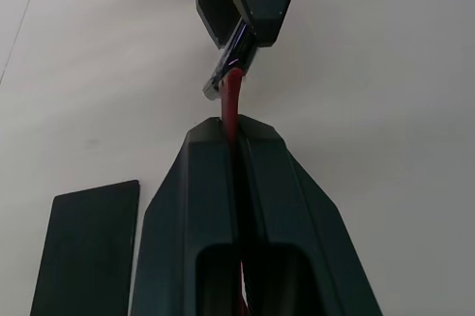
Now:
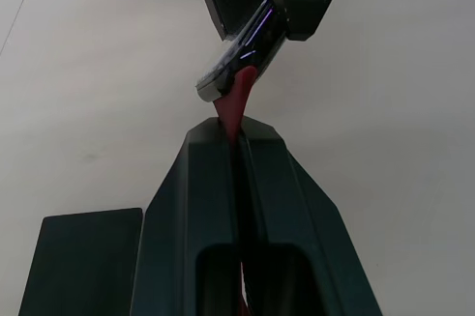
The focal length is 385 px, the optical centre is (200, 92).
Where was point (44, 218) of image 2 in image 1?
[55, 197]
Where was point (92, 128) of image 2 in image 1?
[93, 117]
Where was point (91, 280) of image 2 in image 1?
[97, 244]
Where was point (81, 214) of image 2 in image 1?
[86, 190]
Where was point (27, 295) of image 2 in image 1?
[43, 262]
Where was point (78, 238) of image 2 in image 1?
[85, 210]
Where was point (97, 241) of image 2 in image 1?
[100, 211]
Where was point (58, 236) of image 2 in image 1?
[67, 212]
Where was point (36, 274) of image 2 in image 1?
[50, 245]
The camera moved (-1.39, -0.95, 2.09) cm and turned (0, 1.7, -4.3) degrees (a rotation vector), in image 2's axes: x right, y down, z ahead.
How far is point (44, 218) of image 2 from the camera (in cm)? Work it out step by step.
In image 1: (55, 197)
Lens distortion: small
Corrected for the turn = (55, 197) rotated by (0, -1.7, 4.3) degrees = (34, 187)
Parallax in y = 187 - 218 = -31 px
Pixels from centre = 187 - 92 = 95 px
Depth = (focal length · move down - pixels from centre · move ahead) / parallax = (385 · (-0.95) - 95 · 2.09) / (-31) = (-365.75 - 198.55) / (-31) = -564.3 / (-31) = 18.2 cm
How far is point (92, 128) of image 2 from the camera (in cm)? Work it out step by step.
In image 1: (93, 117)
Lens distortion: small
Corrected for the turn = (93, 117) rotated by (0, -1.7, 4.3) degrees = (79, 109)
Parallax in y = 109 - 128 = -19 px
Pixels from centre = 109 - 92 = 17 px
Depth = (focal length · move down - pixels from centre · move ahead) / parallax = (385 · (-0.95) - 17 · 2.09) / (-19) = (-365.75 - 35.53) / (-19) = -401.28 / (-19) = 21.1 cm
